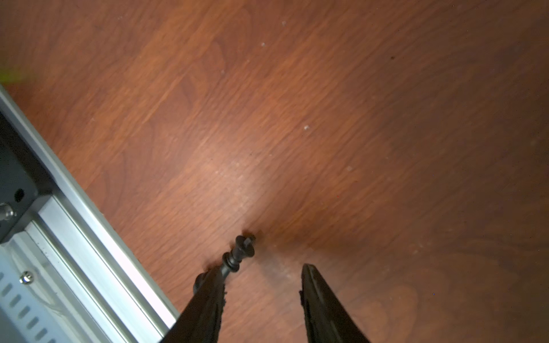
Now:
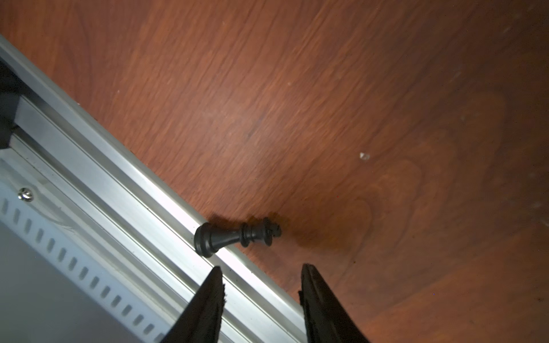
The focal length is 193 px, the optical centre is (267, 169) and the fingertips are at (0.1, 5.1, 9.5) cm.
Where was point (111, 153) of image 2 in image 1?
[112, 248]
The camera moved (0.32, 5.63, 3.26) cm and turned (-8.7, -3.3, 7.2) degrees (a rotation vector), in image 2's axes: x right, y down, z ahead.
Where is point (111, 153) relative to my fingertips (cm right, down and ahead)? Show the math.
In image 1: (112, 248)
Lens distortion: small, but non-square pixels can throw off triangulation
Depth by eye: about 12.0 cm
Right of the camera = (x - centre x) * depth / focal length = (111 - 267) * 12.0 / 193 = -9.7 cm
Down from the camera = (y - centre y) * depth / focal length = (153 - 169) * 12.0 / 193 = -1.0 cm
From the fingertips = (right, down, depth) - fingertips = (-9.7, -1.0, 12.0) - (0.1, 5.1, 9.5) = (-9.8, -6.1, 2.5) cm
Is that point where the fingertips would close? no
